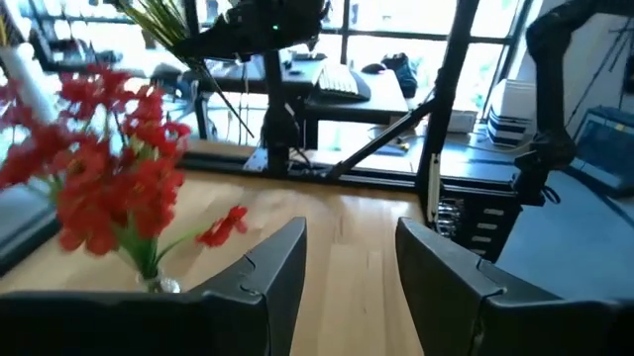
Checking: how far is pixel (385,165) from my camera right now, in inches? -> 33.1in
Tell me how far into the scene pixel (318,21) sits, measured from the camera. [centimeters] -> 44.3cm
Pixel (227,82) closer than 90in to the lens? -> yes
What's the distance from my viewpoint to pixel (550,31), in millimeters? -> 615mm
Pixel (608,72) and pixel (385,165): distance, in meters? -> 2.840m
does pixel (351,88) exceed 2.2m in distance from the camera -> no
